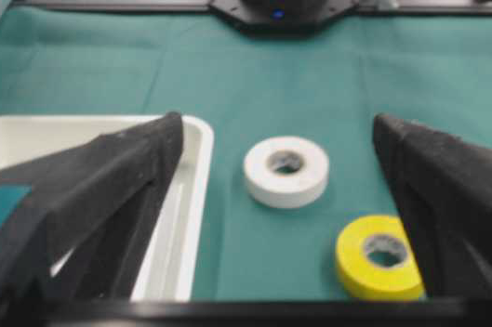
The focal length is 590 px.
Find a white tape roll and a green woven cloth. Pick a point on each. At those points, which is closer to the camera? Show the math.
White tape roll: at (285, 168), depth ≈ 55.8 cm
Green woven cloth: at (477, 80), depth ≈ 68.4 cm
Depths: 55.8 < 68.4
Closer to the camera: white tape roll
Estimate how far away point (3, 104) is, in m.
0.641
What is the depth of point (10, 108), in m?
0.636
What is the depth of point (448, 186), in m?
0.117
